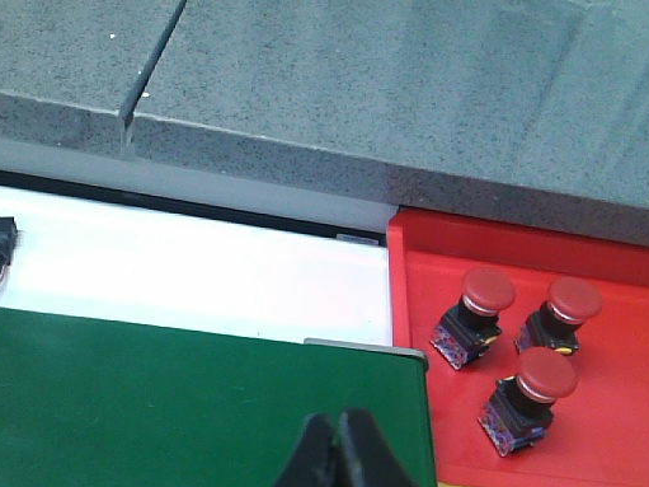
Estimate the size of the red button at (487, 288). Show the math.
Real span ~ 3.5 cm
Edges: (469, 271), (507, 306)
Span in pixels = sqrt((507 - 469)**2 + (306 - 271)**2) = 52 px
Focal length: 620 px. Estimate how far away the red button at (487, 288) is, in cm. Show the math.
Distance = focal length * real span / span in pixels = 620 * 3.5 / 52 = 41.7 cm
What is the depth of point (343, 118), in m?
0.510
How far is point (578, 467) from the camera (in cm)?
43.4
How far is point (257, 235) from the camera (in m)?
0.536
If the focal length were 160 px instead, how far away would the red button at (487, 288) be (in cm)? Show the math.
Distance = focal length * real span / span in pixels = 160 * 3.5 / 52 = 10.8 cm
